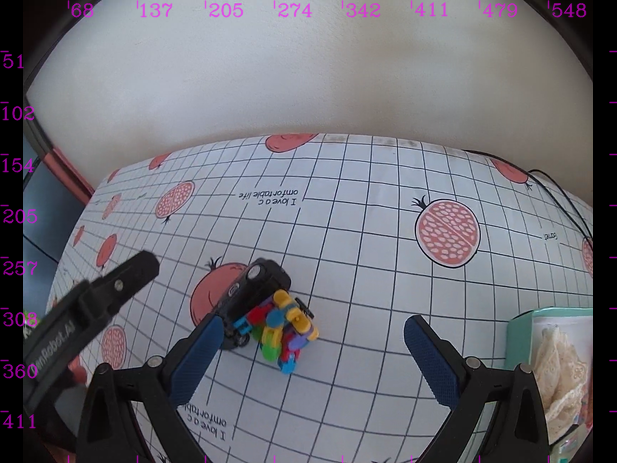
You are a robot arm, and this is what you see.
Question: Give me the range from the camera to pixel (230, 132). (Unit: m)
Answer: Looks like 0.350 metres.

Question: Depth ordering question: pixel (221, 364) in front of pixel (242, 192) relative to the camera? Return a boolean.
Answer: true

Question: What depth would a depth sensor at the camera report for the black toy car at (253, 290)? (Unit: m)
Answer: Approximately 0.136 metres.

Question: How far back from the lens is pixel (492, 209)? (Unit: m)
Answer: 0.159 metres or so.

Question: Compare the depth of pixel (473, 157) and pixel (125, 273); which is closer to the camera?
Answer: Pixel (125, 273) is closest.

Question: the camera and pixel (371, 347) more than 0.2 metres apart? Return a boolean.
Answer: false

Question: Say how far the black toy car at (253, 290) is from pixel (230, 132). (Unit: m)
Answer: Best guess: 0.350 metres.

